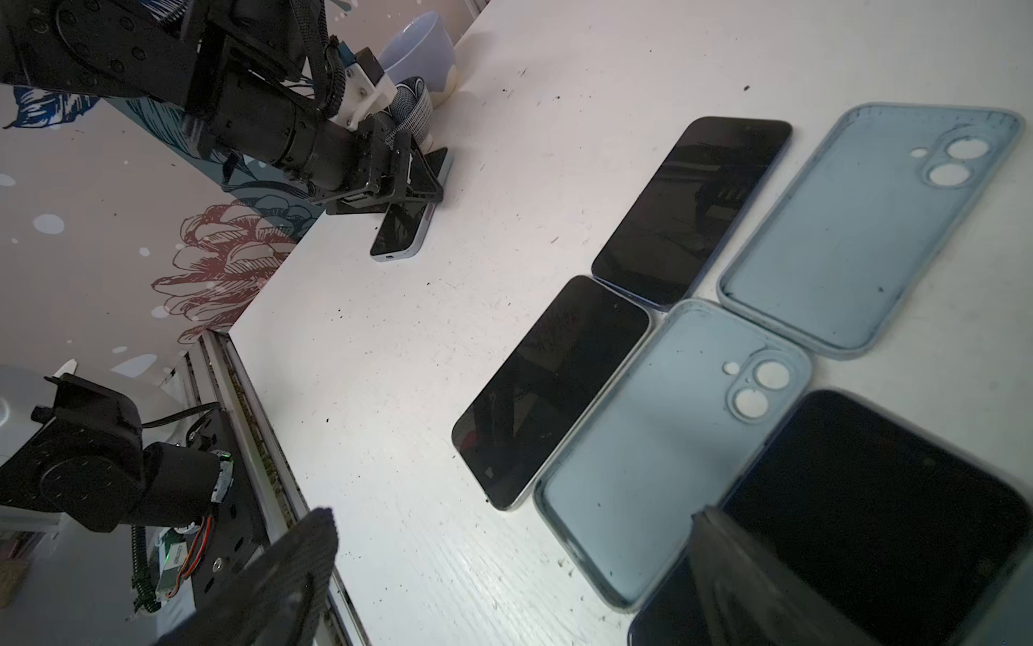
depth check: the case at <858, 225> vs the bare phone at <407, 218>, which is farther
the bare phone
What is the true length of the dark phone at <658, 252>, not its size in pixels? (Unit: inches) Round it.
approx. 6 inches
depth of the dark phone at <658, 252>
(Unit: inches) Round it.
approx. 10 inches
